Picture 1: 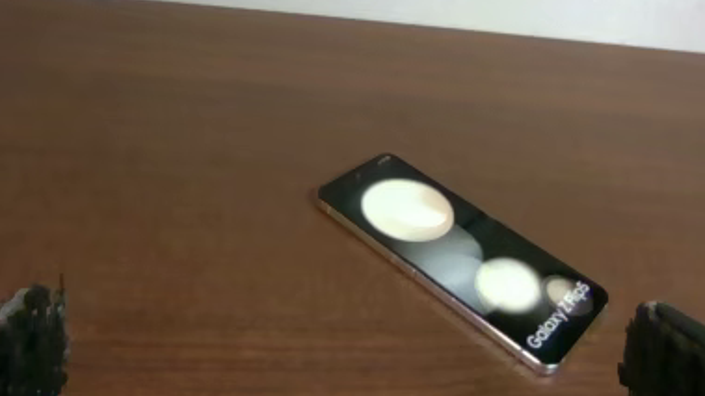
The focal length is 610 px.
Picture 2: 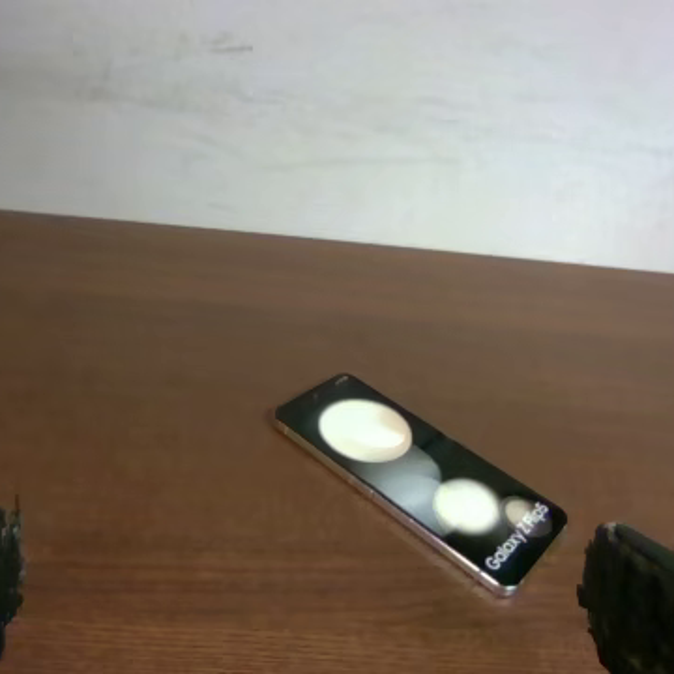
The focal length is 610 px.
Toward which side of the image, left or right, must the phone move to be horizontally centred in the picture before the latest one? Left
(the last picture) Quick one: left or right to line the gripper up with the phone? Right
